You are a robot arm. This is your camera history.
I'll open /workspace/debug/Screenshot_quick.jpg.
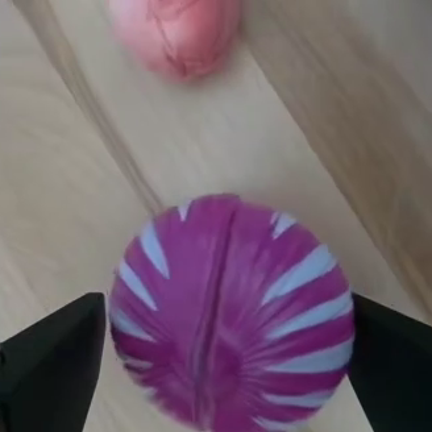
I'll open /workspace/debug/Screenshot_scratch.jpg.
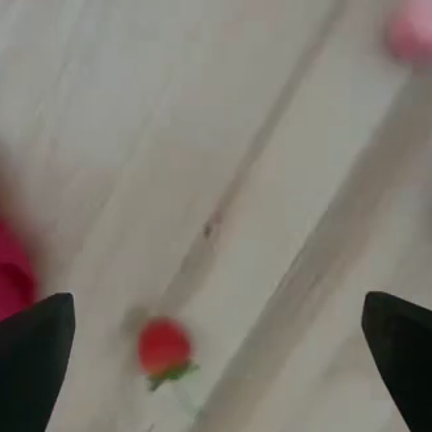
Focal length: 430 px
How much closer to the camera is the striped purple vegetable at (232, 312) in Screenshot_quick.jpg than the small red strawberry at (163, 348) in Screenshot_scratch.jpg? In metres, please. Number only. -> 0.121
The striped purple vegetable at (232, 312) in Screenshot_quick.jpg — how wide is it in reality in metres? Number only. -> 0.051
